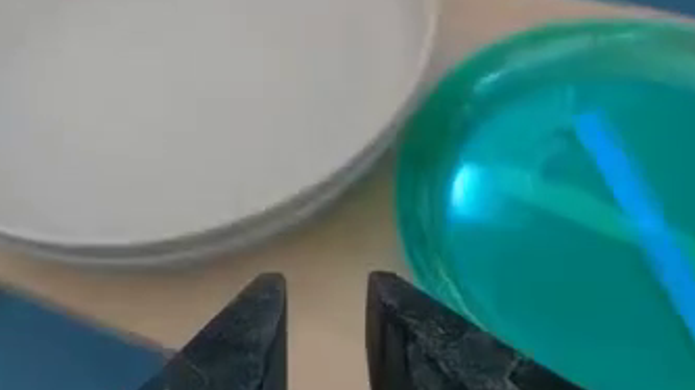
The in-plane displacement between the gripper axis and the cream plate @ (153, 53) amounts to six centimetres to the left and two centimetres up.
Only counting the approach direction, the cream plate @ (153, 53) is forward of the fingertip plane by eighteen centimetres.
